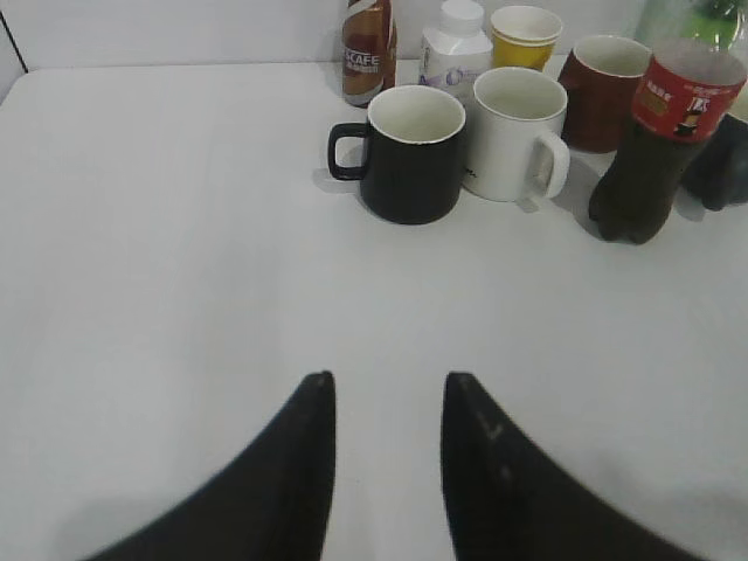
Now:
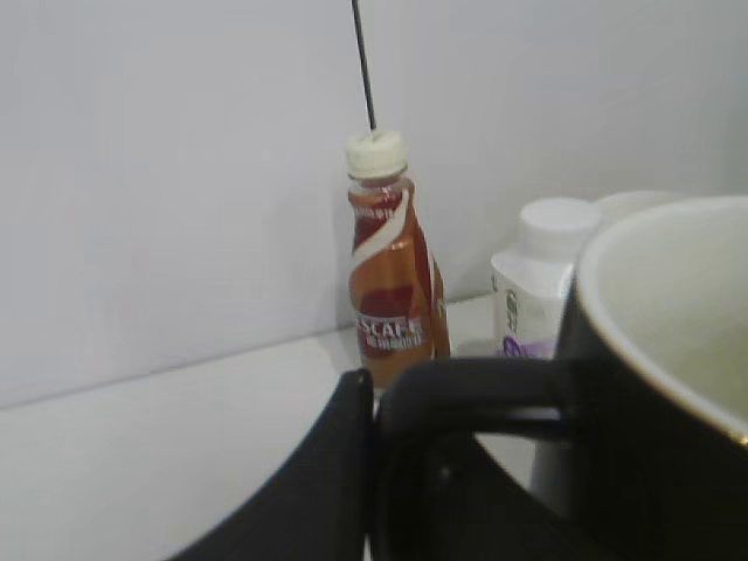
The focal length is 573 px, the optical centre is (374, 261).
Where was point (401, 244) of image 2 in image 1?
[376, 9]
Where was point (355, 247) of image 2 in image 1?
[350, 4]
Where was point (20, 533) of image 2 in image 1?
[150, 126]
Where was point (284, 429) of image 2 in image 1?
[292, 107]
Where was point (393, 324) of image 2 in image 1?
[363, 56]
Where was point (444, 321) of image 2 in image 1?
[394, 63]
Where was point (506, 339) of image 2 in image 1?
[421, 76]
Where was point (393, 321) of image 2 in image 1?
[363, 55]
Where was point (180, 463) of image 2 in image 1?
[234, 111]
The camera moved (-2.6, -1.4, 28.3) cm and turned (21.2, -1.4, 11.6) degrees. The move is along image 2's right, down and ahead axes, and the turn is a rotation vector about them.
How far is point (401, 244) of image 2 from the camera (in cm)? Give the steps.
In image 1: (376, 9)
Lens distortion: small
Without the rotation = (376, 9) rotated by (-21.2, 1.4, -11.6) degrees = (363, 237)
Shift in x = 363 - 401 = -38 px
Pixels from centre = 363 - 374 = -11 px
Depth = (focal length * move right - pixels from centre * move ahead) / shift = (573 * (-2.6) - (-11) * 28.3) / (-38) = (-1489.8 - (-311.3)) / (-38) = -1178.5 / (-38) = 31.0 cm
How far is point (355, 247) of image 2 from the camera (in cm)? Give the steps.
In image 1: (350, 4)
Lens distortion: small
Without the rotation = (350, 4) rotated by (-21.2, 1.4, -11.6) degrees = (339, 238)
Shift in x = 339 - 355 = -16 px
Pixels from centre = 339 - 374 = -35 px
Depth = (focal length * move right - pixels from centre * move ahead) / shift = (573 * (-2.6) - (-35) * 28.3) / (-16) = (-1489.8 - (-990.5)) / (-16) = -499.3 / (-16) = 31.2 cm
